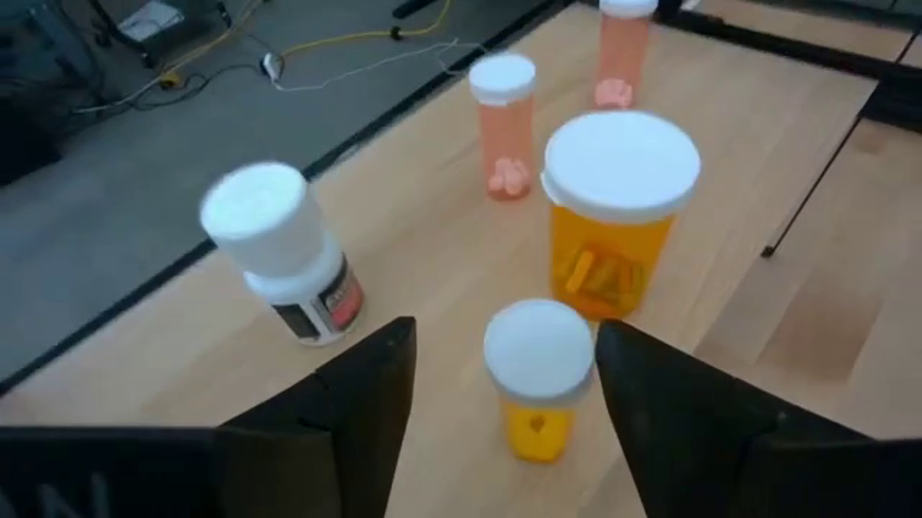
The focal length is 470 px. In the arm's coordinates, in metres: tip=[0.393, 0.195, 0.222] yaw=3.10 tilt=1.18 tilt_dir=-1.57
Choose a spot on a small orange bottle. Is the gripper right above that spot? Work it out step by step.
Small orange bottle: at (539, 379)
Spot straight below the gripper: (508, 348)
Offset right in the picture ~ 0.006 m
Offset up in the picture ~ -0.008 m
Picture right, in the arm's axes = (cos(yaw), sin(yaw)) = (cos(3.10), sin(3.10)) = (-0.999, 0.042)
Picture up, in the arm's axes = (-sin(yaw), cos(yaw)) = (-0.042, -0.999)
Move = offset right * picture right + offset up * picture up = 0.006 * (-0.999, 0.042) + (-0.008) * (-0.042, -0.999) = (-0.006, 0.008) m
Target = tip + move = (0.393, 0.195) + (-0.006, 0.008) = (0.387, 0.203) m
Length of the move = sqrt((-0.006)**2 + 0.008**2) = 0.010 m
Lined up (within 0.02 m)? 0.010 < 0.02, so yes
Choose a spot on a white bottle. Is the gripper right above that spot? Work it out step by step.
White bottle: at (283, 246)
Spot straight below the gripper: (508, 348)
Offset right in the picture ~ -0.067 m
Offset up in the picture ~ 0.042 m
Picture right, in the arm's axes = (cos(yaw), sin(yaw)) = (cos(3.10), sin(3.10)) = (-0.999, 0.042)
Picture up, in the arm's axes = (-sin(yaw), cos(yaw)) = (-0.042, -0.999)
Move = offset right * picture right + offset up * picture up = -0.067 * (-0.999, 0.042) + 0.042 * (-0.042, -0.999) = (0.065, -0.045) m
Target = tip + move = (0.393, 0.195) + (0.065, -0.045) = (0.458, 0.150) m
Length of the move = sqrt(0.065**2 + (-0.045)**2) = 0.079 m
Lined up (within 0.02 m)? 0.079 >= 0.02, so no
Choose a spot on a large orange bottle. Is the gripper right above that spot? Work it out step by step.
Large orange bottle: at (617, 209)
Spot straight below the gripper: (508, 348)
Offset right in the picture ~ 0.033 m
Offset up in the picture ~ 0.038 m
Picture right, in the arm's axes = (cos(yaw), sin(yaw)) = (cos(3.10), sin(3.10)) = (-0.999, 0.042)
Picture up, in the arm's axes = (-sin(yaw), cos(yaw)) = (-0.042, -0.999)
Move = offset right * picture right + offset up * picture up = 0.033 * (-0.999, 0.042) + 0.038 * (-0.042, -0.999) = (-0.035, -0.037) m
Target = tip + move = (0.393, 0.195) + (-0.035, -0.037) = (0.358, 0.158) m
Length of the move = sqrt((-0.035)**2 + (-0.037)**2) = 0.051 m
Lined up (within 0.02 m)? 0.051 >= 0.02, so no
